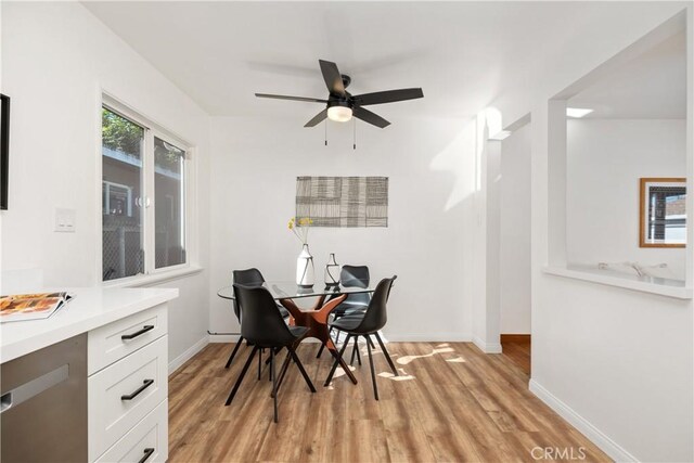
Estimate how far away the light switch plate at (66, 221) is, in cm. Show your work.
Edges: (65, 208), (65, 232)
Real size ~ 13.6 cm
Apparent size = 232 - 208 = 24 px
Focal length ~ 330 px
Depth = focal length * real size / apparent size = 330 * 13.6 / 24 = 187.0 cm
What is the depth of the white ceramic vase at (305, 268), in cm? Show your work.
Edges: (305, 243), (305, 288)
Real size ~ 38.1 cm
Apparent size = 288 - 243 = 45 px
Depth = focal length * real size / apparent size = 330 * 38.1 / 45 = 279.4 cm
